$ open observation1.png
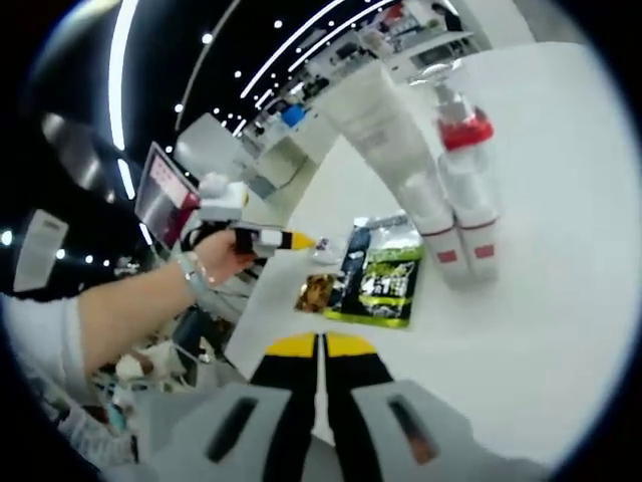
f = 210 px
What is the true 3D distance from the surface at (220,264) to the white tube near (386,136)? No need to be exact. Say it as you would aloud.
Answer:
Twenty-six centimetres.
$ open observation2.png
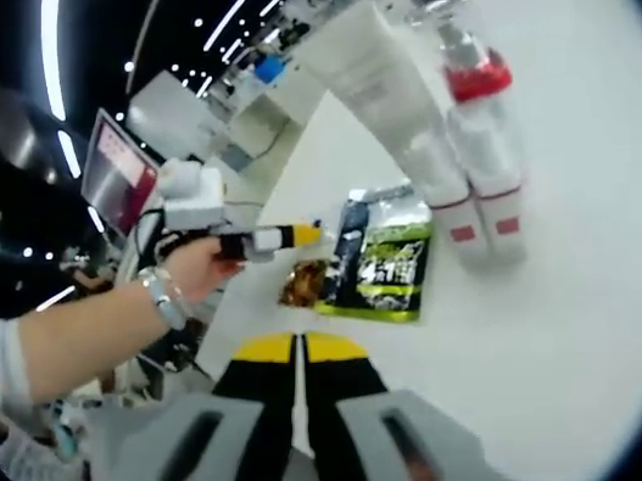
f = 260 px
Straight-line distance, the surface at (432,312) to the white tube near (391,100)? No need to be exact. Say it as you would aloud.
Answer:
Fifteen centimetres.
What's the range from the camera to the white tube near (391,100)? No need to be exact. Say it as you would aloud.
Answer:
Twelve centimetres.
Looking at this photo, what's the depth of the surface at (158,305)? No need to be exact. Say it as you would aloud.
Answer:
Twenty-one centimetres.
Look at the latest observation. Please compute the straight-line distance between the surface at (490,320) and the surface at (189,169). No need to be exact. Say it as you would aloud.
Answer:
Twenty-nine centimetres.
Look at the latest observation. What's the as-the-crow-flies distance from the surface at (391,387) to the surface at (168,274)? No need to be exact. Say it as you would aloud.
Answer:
Twenty-three centimetres.
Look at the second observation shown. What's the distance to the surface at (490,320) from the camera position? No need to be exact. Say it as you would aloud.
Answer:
Fourteen centimetres.
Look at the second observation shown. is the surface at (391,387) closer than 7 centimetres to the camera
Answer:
No.
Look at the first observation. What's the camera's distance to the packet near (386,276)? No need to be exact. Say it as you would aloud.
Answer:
Twenty-three centimetres.
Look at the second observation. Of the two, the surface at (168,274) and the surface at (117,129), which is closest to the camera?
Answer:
The surface at (168,274).
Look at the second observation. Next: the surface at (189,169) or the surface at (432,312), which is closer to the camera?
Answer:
The surface at (432,312).
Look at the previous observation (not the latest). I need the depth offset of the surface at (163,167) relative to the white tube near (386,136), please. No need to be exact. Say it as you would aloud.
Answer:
Thirty centimetres.
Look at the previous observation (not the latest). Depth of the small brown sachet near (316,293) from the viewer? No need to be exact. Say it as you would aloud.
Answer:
Thirty centimetres.
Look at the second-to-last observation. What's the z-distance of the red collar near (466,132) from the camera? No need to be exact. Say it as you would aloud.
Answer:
Nine centimetres.
